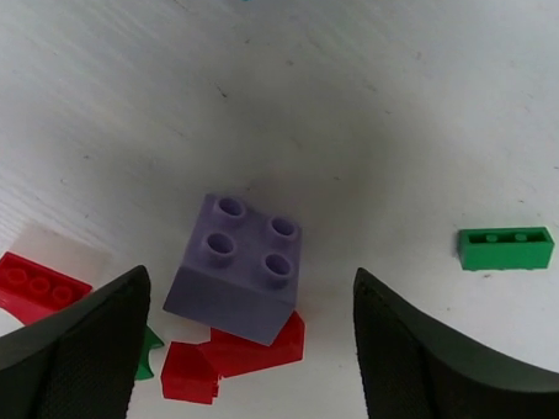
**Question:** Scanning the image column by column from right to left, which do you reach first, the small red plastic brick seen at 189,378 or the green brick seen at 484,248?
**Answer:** the green brick

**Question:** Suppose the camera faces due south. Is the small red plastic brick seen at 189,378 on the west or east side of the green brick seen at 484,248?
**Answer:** east

